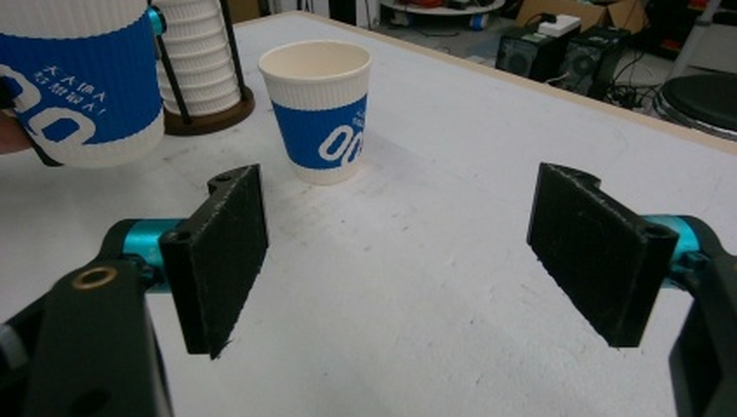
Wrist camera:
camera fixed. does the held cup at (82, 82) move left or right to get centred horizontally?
Right

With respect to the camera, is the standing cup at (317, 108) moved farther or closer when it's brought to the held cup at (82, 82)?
Closer

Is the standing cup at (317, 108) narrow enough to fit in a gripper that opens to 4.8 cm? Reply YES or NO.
NO

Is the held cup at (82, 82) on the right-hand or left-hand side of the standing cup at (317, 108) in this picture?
Left

